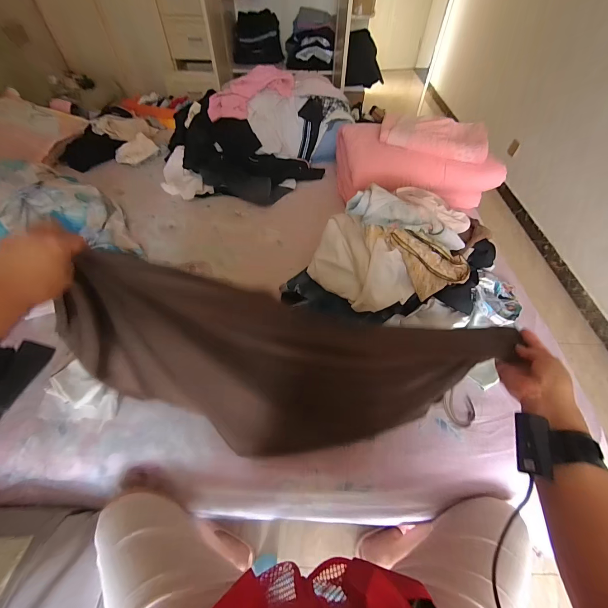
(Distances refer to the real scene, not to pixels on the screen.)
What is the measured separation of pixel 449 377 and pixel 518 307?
16.56 inches

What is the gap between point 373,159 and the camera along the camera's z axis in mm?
959

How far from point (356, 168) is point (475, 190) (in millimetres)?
495

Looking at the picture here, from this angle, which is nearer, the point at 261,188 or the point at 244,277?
the point at 244,277

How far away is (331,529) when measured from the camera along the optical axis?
0.918 metres

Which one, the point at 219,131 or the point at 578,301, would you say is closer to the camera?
the point at 219,131

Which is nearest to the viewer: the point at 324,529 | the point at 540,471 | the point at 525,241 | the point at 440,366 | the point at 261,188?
the point at 540,471

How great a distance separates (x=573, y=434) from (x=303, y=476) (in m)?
0.483

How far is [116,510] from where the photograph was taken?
0.525 meters

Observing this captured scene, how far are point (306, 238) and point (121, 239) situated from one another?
64.9cm

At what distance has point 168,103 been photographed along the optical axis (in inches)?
61.56

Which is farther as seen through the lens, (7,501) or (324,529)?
(324,529)

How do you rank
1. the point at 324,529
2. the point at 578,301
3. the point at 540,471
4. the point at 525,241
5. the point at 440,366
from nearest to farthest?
the point at 540,471 → the point at 440,366 → the point at 324,529 → the point at 578,301 → the point at 525,241

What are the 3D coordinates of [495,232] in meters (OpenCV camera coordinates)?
(1.362, -0.510, 2.010)

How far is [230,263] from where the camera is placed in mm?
961

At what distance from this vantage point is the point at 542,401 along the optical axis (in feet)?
1.226

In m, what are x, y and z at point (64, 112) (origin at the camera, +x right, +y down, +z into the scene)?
(-1.276, -1.021, 1.507)

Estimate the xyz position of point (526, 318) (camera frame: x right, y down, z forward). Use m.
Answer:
(0.668, 0.043, 0.849)

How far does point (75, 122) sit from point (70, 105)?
0.384ft

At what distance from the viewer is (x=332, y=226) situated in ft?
2.562

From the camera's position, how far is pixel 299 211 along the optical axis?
110.4 centimetres

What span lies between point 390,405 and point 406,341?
0.147 m

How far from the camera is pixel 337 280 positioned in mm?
754
